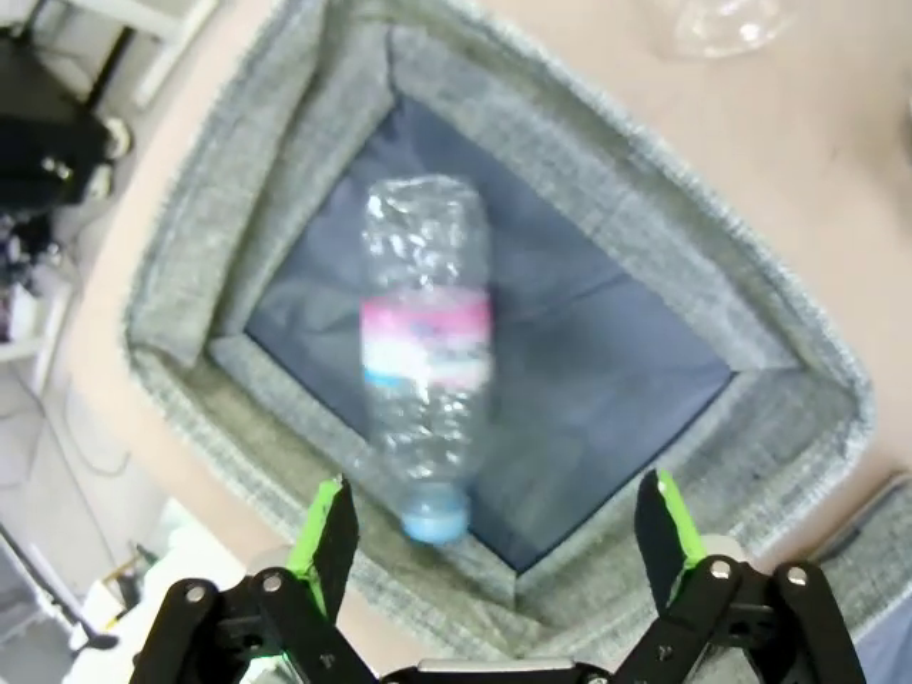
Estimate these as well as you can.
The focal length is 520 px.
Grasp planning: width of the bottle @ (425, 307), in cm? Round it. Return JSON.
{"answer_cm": 5}

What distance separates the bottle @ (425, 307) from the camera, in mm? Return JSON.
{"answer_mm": 203}

